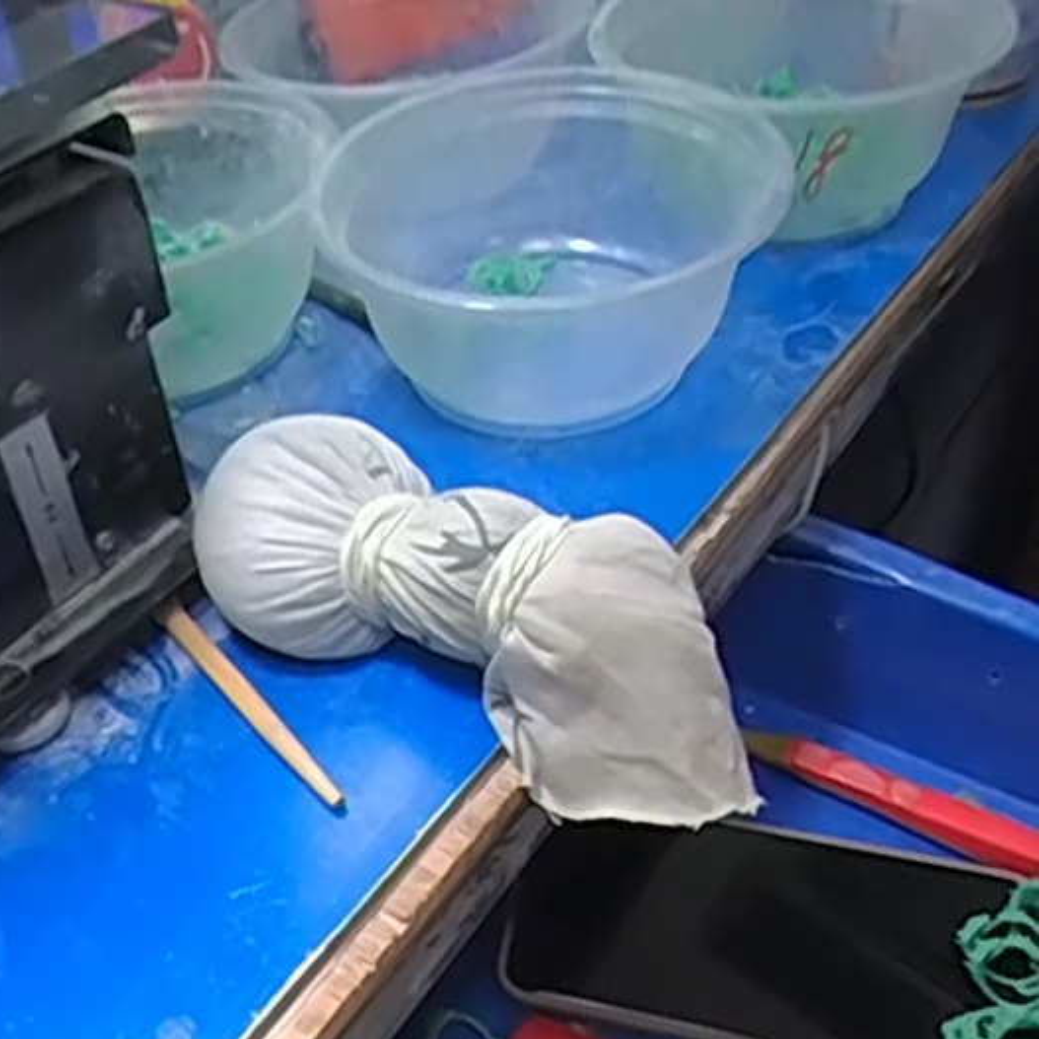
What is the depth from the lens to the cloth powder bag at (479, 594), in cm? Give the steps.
Opposite edges: (210, 472), (761, 801)
True size across the view ~ 15.1 cm
Apparent size = sqrt((761 - 210)**2 + (801 - 472)**2) = 642 px
Focal length ~ 1280 px
Distance = focal length * true size / apparent size = 1280 * 15.1 / 642 = 30.1 cm
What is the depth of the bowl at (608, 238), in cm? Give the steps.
Opposite edges: (313, 211), (786, 211)
True size across the view ~ 14.5 cm
Apparent size = 786 - 313 = 473 px
Distance = focal length * true size / apparent size = 1280 * 14.5 / 473 = 39.2 cm
